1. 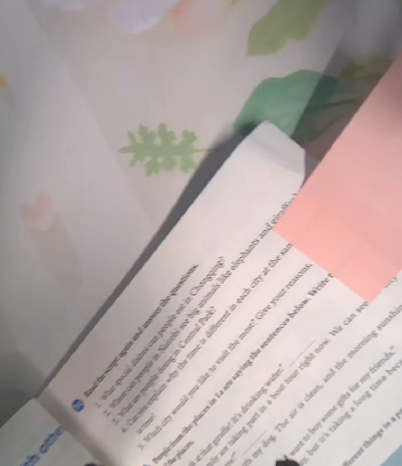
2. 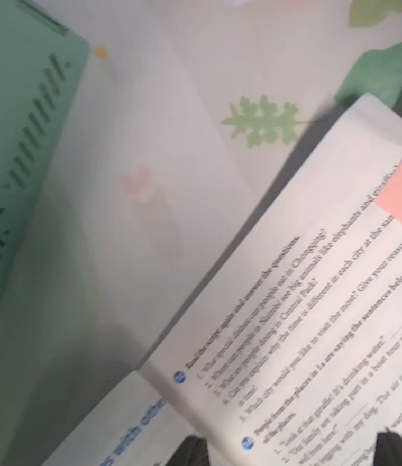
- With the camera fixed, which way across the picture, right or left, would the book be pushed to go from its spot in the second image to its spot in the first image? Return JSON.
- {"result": "left"}
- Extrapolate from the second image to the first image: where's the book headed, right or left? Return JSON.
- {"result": "left"}
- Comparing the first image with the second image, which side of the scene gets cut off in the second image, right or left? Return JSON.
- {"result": "right"}
